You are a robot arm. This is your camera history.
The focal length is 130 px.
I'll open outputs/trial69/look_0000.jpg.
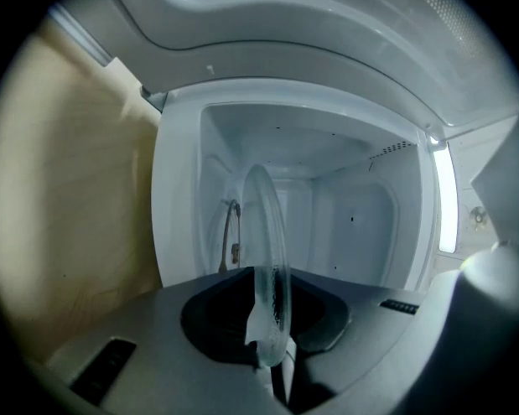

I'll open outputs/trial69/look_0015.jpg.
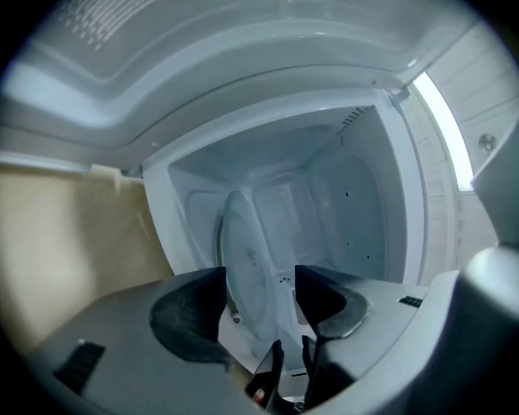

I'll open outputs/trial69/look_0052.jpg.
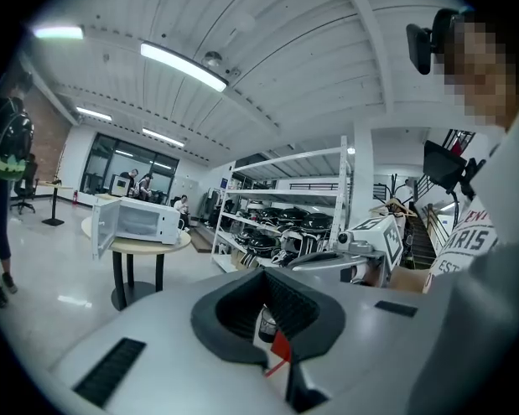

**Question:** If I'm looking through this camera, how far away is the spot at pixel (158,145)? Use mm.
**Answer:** approx. 4050 millimeters

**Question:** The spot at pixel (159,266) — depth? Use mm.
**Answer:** approx. 1046 millimeters

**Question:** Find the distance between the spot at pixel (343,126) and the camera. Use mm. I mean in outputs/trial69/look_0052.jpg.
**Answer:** approx. 1832 millimeters

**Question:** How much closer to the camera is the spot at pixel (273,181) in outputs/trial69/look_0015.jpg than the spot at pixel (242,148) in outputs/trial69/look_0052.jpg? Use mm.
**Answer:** 3372 millimeters

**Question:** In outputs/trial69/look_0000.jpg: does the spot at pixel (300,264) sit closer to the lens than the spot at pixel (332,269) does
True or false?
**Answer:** false

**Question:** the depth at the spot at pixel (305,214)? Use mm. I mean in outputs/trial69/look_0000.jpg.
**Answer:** approx. 341 millimeters

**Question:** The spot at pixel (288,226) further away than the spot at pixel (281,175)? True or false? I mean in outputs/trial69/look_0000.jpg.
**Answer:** true

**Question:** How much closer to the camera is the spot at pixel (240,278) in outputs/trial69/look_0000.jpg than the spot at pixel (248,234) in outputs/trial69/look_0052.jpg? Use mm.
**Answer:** 1923 millimeters

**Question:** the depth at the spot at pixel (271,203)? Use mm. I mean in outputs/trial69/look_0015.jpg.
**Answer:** approx. 350 millimeters

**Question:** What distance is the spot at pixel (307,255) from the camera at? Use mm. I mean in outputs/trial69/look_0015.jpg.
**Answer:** approx. 343 millimeters

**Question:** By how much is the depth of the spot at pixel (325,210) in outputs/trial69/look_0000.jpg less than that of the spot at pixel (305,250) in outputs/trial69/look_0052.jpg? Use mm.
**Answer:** 827 millimeters

